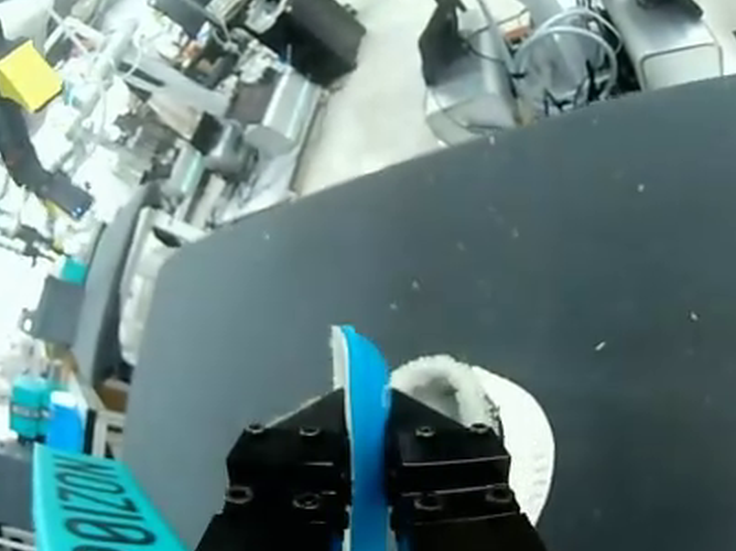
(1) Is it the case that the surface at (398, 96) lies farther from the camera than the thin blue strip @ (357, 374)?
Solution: yep
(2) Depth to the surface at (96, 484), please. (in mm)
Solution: 354 mm
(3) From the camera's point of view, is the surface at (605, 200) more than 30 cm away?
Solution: nope
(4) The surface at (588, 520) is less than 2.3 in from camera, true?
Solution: nope
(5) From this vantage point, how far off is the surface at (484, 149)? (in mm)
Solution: 225 mm
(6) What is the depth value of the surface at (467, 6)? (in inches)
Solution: 38.6 in
